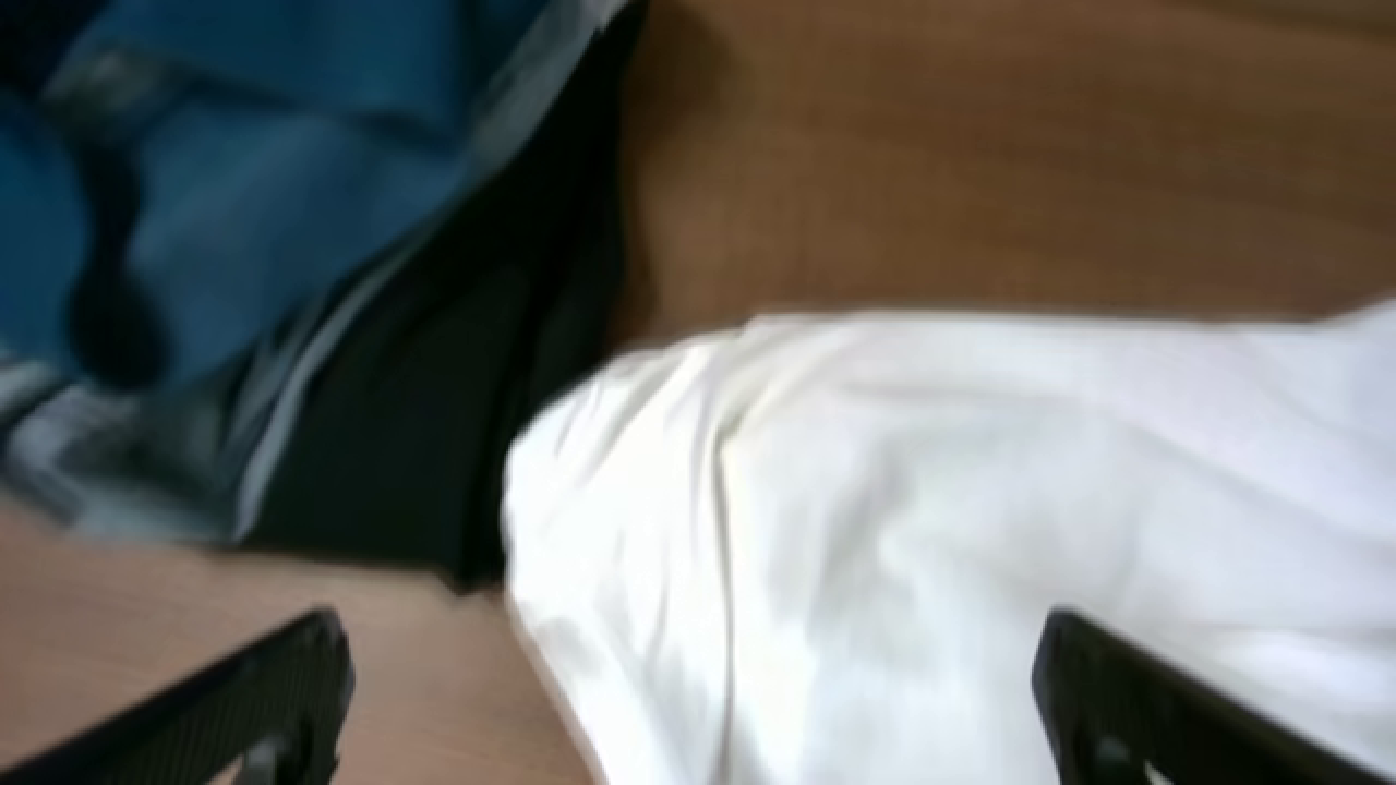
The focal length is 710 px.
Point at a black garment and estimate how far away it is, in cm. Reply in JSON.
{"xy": [476, 336], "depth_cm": 21.6}
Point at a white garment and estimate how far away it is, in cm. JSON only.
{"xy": [821, 493], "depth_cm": 22.9}
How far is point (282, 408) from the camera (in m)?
0.212
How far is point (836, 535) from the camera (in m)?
0.228
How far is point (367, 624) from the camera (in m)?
0.229
